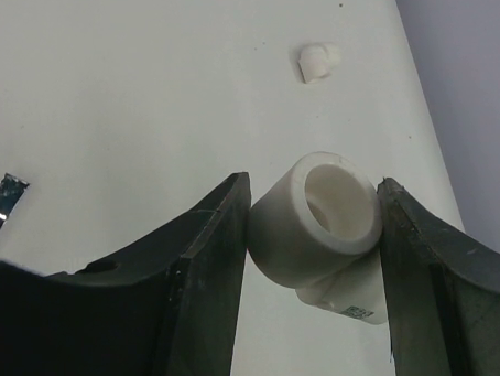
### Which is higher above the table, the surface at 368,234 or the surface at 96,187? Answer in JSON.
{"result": "surface at 368,234"}

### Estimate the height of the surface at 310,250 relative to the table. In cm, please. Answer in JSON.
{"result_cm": 24.5}

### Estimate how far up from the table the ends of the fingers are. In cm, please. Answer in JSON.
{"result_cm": 23.1}

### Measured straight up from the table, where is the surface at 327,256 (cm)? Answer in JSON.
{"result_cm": 24.9}

